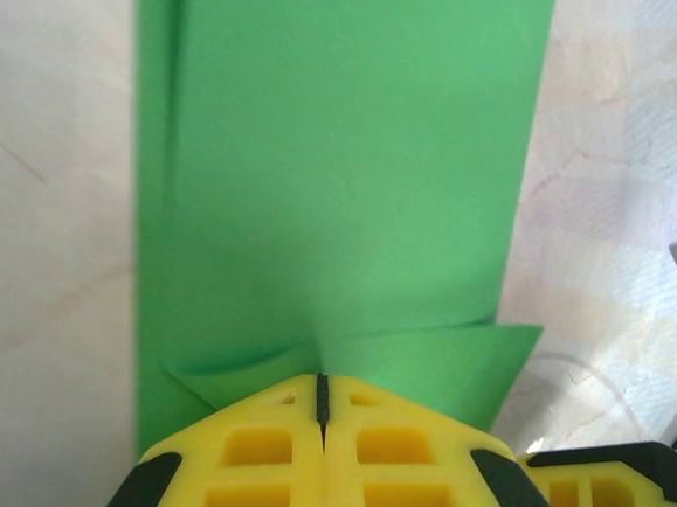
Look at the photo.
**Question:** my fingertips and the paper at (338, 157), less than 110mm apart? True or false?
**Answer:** True.

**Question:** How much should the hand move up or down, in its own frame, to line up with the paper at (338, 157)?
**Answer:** Up 46mm.

